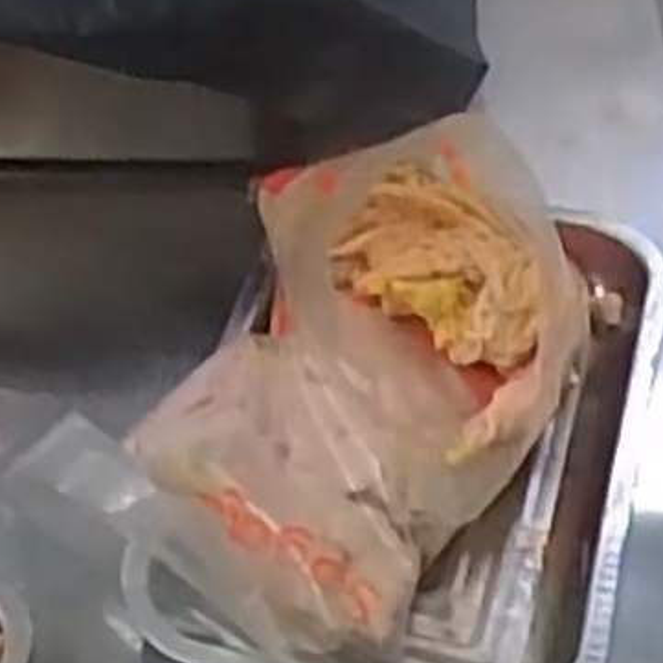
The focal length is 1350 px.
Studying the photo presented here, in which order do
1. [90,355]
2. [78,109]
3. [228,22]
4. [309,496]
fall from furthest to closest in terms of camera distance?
1. [90,355]
2. [78,109]
3. [228,22]
4. [309,496]

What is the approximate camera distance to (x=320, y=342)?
2.013 feet

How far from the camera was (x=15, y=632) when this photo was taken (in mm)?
547

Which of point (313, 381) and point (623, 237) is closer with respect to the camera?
point (313, 381)

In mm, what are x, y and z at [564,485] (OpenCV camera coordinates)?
(110, 73, 635)

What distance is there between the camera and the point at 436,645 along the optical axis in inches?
23.18

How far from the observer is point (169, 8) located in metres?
0.66

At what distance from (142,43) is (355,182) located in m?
0.13

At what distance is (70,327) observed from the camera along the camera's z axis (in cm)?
87.2

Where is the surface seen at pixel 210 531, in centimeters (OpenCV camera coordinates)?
(-4.9, 8.1, 54.1)

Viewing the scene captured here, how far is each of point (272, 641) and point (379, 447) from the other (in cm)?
10.1

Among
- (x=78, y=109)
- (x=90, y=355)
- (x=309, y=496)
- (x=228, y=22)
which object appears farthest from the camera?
(x=90, y=355)

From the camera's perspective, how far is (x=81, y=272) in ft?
2.77

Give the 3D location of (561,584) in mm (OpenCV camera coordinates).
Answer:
(101, 112, 593)

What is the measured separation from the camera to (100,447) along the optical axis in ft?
1.74

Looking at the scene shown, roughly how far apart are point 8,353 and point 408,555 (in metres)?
0.41

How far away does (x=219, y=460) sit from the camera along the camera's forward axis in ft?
1.90

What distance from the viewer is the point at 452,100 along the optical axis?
0.69m

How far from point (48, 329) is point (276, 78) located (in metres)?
0.28

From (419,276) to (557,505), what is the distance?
0.409 feet

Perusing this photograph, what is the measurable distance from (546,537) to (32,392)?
420mm

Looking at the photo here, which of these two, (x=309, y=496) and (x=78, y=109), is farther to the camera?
(x=78, y=109)
